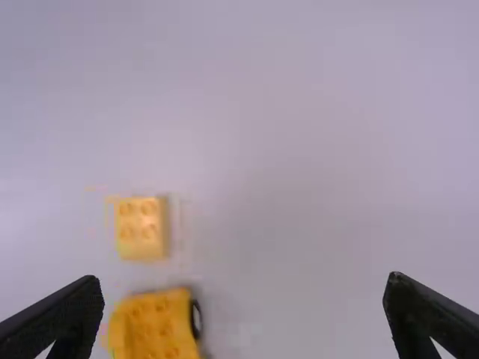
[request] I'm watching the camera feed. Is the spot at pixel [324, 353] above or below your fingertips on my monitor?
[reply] In the image, the spot at pixel [324, 353] is below the fingertips.
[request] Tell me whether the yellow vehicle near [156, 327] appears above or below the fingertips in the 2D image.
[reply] In the 2D image, the yellow vehicle near [156, 327] is below the fingertips.
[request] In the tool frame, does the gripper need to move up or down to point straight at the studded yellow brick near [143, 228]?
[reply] The gripper should go down.
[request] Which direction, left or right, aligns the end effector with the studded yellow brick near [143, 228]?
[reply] That's left.
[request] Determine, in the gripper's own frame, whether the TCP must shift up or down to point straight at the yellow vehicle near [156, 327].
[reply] The gripper should go down.
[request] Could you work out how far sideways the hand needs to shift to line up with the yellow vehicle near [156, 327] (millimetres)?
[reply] Looks like 53 millimetres to the left.
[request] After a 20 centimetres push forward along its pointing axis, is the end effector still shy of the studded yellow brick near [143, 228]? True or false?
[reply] false
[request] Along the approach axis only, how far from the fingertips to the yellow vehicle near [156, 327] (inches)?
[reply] Roughly 2.1 inches.
